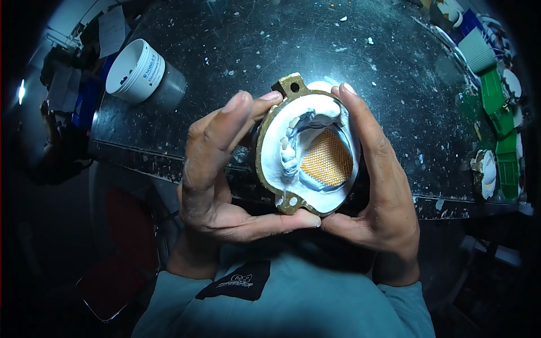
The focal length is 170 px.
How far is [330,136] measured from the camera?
5.68 inches

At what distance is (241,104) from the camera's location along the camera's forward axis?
68 millimetres

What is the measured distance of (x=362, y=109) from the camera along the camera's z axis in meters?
0.103

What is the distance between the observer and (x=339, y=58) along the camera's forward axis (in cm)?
18.4

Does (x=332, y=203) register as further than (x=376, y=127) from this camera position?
Yes

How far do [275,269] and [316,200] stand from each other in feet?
0.575

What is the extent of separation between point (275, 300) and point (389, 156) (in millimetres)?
208

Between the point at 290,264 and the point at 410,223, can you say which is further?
the point at 290,264

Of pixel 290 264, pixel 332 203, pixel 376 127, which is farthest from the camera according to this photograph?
pixel 290 264

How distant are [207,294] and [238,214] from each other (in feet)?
0.551

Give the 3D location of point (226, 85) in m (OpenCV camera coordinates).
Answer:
(-0.058, -0.096, 0.194)

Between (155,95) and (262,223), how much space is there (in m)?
0.239

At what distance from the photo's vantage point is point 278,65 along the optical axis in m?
0.190

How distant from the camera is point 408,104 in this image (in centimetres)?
17.4

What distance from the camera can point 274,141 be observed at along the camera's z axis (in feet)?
0.353

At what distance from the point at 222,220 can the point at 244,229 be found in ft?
0.068

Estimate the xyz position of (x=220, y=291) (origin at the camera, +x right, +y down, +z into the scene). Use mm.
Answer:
(-77, 188, 194)

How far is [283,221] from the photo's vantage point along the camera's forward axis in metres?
0.131

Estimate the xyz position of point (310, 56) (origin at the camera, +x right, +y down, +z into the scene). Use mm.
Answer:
(48, -136, 187)

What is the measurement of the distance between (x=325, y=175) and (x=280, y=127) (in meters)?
0.063

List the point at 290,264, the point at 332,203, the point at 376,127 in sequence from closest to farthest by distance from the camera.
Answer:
the point at 376,127 → the point at 332,203 → the point at 290,264

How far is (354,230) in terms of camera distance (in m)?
0.139
